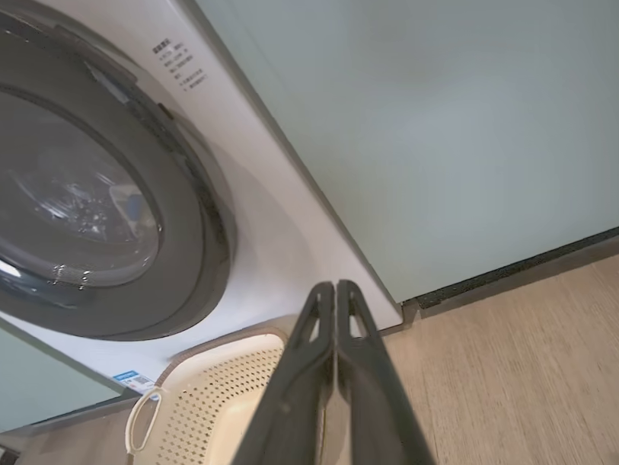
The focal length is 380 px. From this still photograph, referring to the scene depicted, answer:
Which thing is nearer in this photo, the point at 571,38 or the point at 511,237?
the point at 571,38

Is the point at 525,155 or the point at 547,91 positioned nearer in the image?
the point at 547,91

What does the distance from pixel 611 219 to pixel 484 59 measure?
29.6 centimetres

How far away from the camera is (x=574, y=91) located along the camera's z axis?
356 millimetres

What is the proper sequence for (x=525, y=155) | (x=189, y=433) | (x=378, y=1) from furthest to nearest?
(x=189, y=433)
(x=525, y=155)
(x=378, y=1)

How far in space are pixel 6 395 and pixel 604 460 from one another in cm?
112.3

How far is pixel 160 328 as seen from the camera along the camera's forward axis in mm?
578

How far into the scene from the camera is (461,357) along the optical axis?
54.1 cm

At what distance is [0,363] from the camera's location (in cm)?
75.3

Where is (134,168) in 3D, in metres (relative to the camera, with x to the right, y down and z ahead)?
(-0.188, -0.068, 0.413)

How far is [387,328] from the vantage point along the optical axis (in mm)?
647

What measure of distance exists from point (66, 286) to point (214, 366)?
0.898ft

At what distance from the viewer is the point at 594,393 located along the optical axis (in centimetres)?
41.5

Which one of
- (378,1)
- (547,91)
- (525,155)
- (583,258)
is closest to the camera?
(378,1)

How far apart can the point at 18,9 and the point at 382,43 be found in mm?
319

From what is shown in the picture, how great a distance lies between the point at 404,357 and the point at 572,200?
339 millimetres

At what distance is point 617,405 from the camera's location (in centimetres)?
39.3

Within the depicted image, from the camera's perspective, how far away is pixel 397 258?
51.1 centimetres

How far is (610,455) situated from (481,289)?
0.927 feet

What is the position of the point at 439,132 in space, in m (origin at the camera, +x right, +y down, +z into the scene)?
(0.138, -0.107, 0.391)

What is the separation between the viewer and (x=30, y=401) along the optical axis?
0.866m

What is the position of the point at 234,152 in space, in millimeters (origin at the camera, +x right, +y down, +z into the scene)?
(-82, -87, 416)

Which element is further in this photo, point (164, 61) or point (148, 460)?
point (148, 460)
